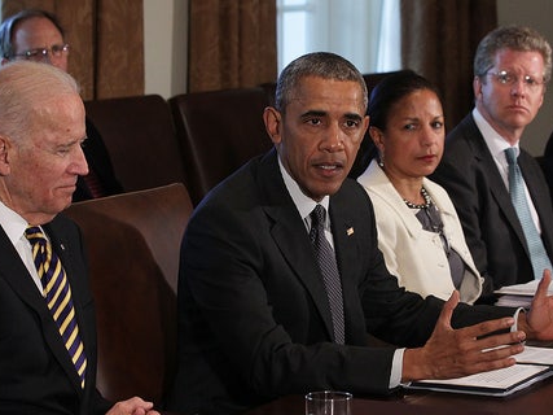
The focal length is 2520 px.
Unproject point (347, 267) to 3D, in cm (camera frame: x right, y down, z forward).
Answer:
(16, 13, 550)

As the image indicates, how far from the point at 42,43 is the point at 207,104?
4.50 ft

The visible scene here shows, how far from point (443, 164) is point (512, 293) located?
4.04 ft

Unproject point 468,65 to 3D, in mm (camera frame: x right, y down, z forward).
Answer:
(982, -727, 12931)

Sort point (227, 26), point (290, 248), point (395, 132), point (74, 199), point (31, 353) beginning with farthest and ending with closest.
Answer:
1. point (227, 26)
2. point (74, 199)
3. point (395, 132)
4. point (290, 248)
5. point (31, 353)

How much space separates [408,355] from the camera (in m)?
4.62

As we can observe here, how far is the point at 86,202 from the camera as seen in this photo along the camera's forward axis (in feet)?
17.1

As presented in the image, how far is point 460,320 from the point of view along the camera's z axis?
18.9 feet

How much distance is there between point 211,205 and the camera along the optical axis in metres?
5.23

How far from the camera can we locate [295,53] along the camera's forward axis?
11575mm

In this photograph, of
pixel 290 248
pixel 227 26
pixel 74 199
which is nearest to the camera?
pixel 290 248

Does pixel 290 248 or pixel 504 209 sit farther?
pixel 504 209

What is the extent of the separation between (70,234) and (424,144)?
195 cm

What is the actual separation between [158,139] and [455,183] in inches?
76.1

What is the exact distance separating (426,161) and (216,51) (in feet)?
12.2

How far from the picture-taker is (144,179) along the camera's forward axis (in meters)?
8.99

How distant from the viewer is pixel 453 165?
748 centimetres

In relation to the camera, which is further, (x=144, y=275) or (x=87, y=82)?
(x=87, y=82)

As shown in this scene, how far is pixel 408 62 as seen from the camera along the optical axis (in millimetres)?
12568

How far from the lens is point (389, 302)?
5.85 m

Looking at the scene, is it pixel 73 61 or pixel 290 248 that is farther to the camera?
pixel 73 61

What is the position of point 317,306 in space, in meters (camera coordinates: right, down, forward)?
(0.09, 0.21, 5.27)

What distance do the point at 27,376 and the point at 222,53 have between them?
6.05 m
